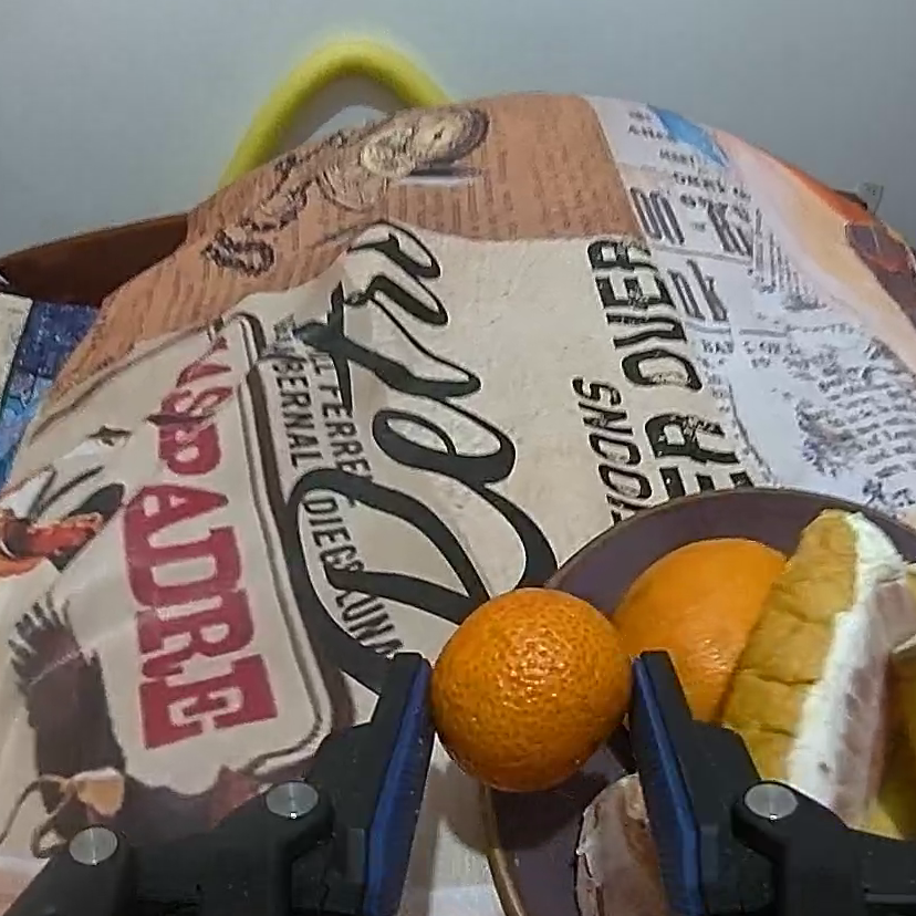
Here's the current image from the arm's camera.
<question>Hit the big orange at (x=697, y=603) from its left side, as seen in the image: would it move toward the picture's middle?</question>
<answer>no</answer>
<question>If a visual-servo error is the big orange at (x=697, y=603)'s pixel position minus the small orange at (x=531, y=683)'s, does the x part of that error point left or right?</question>
<answer>right</answer>
